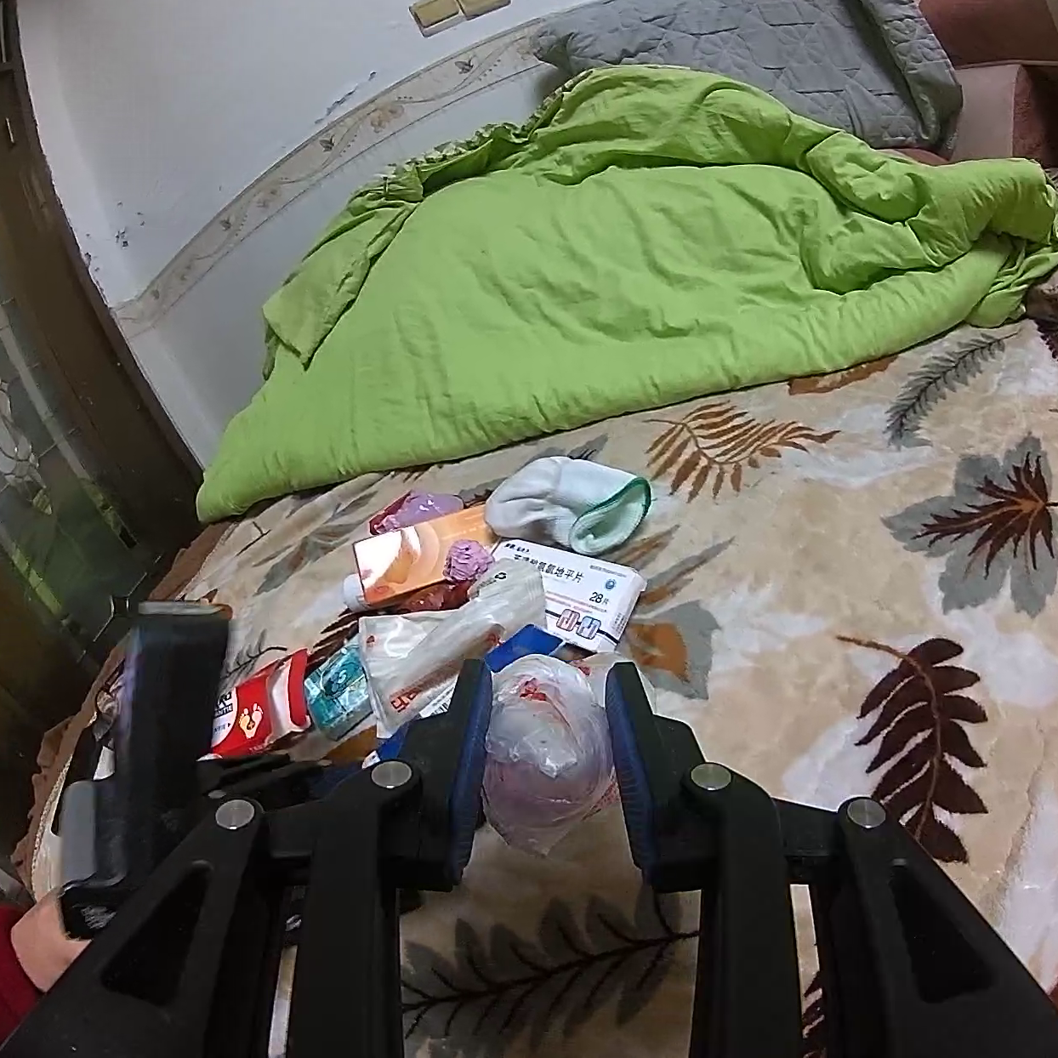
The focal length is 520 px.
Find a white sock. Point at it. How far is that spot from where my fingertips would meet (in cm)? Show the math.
Where the fingertips would meet: at (548, 684), depth ≈ 12.9 cm
White sock: at (588, 507), depth ≈ 32.3 cm
Forward = object depth − fingertip depth = 32.3 − 12.9 = 19.4 cm
Right of the fingertips ≈ 2.6 cm
Down from the fingertips ≈ -5.7 cm
Total distance = √(forward² + right² + down²) = √(19.4² + 2.6² + (-5.7)²) = 20.4 cm
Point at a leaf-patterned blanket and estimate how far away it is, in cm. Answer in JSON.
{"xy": [943, 580], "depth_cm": 20.6}
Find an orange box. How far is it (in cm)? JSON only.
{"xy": [405, 560], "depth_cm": 34.8}
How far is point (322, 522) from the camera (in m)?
0.56
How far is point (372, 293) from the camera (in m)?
0.61
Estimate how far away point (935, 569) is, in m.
0.21
